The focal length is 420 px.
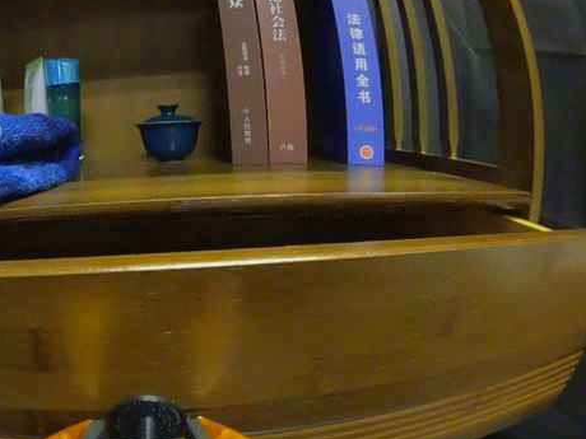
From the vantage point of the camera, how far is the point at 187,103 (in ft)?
1.698

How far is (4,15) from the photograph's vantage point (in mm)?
411

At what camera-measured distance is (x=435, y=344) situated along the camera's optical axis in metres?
0.163

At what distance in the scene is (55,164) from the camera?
10.92 inches

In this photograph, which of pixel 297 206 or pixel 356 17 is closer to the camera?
pixel 297 206

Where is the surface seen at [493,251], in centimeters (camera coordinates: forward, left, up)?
(16.3, -8.8, -1.2)

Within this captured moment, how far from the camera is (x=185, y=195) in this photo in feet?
0.703

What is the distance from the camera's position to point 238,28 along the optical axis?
1.206 feet

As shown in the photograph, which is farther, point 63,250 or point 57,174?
point 57,174

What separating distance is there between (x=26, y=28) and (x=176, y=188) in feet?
1.435

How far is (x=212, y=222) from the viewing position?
21.5 cm

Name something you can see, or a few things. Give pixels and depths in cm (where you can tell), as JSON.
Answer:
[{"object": "desk", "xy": [217, 191], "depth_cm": 22.7}, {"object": "teal box", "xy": [60, 89], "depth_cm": 36.7}, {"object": "round dark knob", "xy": [147, 424]}, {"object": "small dark blue lidded cup", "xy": [168, 132], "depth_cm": 40.9}]

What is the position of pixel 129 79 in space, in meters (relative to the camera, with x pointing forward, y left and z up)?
(0.488, 0.198, 0.216)

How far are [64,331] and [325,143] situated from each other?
398mm

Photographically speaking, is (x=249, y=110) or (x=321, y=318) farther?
(x=249, y=110)

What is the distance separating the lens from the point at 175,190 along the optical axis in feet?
0.775

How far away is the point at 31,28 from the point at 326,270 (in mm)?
552

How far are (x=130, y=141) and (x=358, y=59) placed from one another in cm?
31.1
